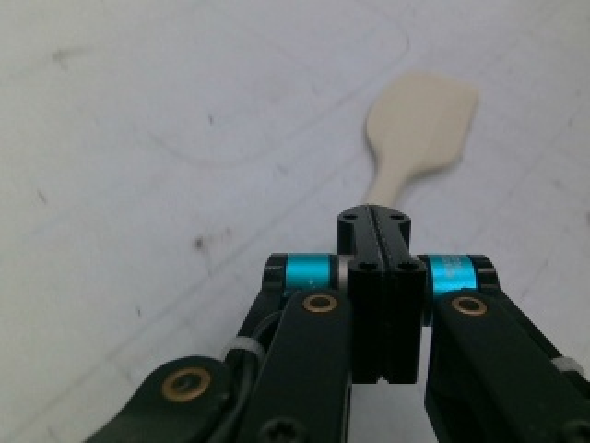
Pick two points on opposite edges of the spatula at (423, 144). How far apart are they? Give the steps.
Physical span ≈ 4.0 cm
Opposite edges: (368, 128), (460, 155)
Apparent span = √((460 − 368)² + (155 − 128)²) = 96 px
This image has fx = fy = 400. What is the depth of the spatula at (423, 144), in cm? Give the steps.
Distance = focal length × physical span ÷ apparent span = 400 × 4.0 ÷ 96 = 16.7 cm
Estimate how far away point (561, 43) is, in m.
0.23
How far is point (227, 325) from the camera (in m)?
0.12
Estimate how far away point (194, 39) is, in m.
0.19
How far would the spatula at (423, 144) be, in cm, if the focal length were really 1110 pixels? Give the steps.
Distance = focal length × physical span ÷ apparent span = 1110 × 4.0 ÷ 96 = 46.2 cm
